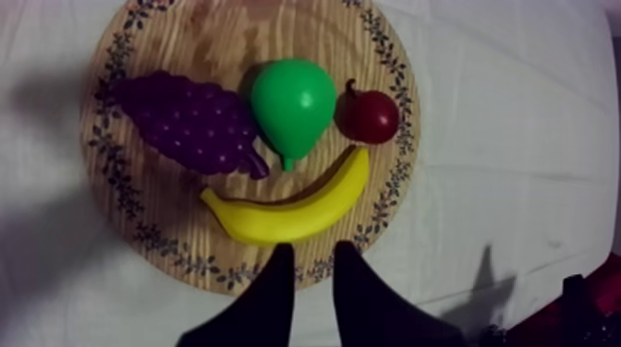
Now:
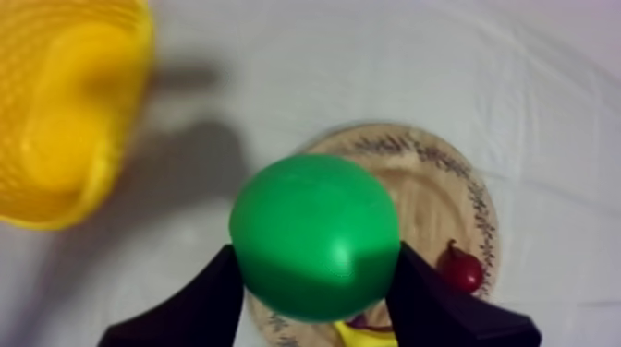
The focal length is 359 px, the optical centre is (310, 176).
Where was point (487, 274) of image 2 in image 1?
[406, 123]
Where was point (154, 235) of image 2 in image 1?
out of view
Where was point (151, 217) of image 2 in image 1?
out of view
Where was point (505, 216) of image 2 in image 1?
[416, 57]
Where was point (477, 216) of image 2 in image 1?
[378, 50]
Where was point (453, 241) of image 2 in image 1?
[352, 81]
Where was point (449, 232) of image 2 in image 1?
[345, 69]
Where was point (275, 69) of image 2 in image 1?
out of view
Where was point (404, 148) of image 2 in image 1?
out of view
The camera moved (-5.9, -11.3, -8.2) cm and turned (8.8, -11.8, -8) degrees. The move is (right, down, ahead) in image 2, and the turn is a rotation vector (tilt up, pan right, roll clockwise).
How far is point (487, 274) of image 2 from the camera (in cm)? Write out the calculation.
Match in image 1: (406, 123)
Lens distortion: too large to triangulate
Depth ≈ 42.5 cm
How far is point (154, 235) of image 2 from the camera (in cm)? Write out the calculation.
Match in image 1: out of view, so can't triangulate
Depth ≈ 35.6 cm
